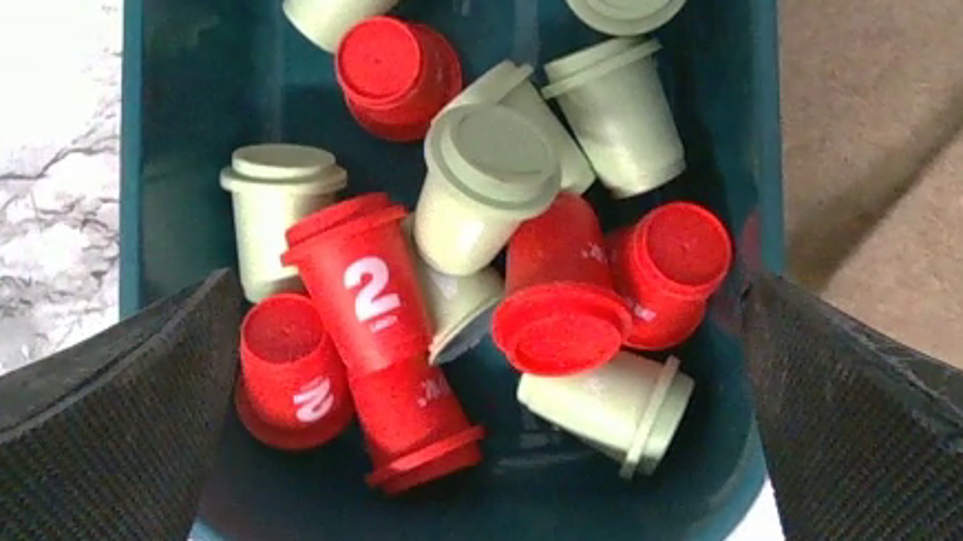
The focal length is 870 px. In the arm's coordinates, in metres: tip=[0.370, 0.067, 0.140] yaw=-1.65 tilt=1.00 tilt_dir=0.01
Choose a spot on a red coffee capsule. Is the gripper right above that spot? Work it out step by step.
Red coffee capsule: at (564, 314)
Where the gripper would land: (518, 300)
Error right in the image ≈ 0.011 m
Error up in the image ≈ -0.004 m
Image right, in the arm's axes = (cos(yaw), sin(yaw)) = (cos(-1.65), sin(-1.65)) = (-0.079, -0.997)
Image up, in the arm's axes = (-sin(yaw), cos(yaw)) = (0.997, -0.079)
Move = error right × image right + error up × image up = 0.011 × (-0.079, -0.997) + (-0.004) × (0.997, -0.079) = (-0.005, -0.011) m
Target = tip + move = (0.370, 0.067) + (-0.005, -0.011) = (0.365, 0.056) m
Length of the move = √((-0.005)² + (-0.011)²) = 0.012 m
Lined up (within 0.02 m)? 0.012 < 0.02, so yes
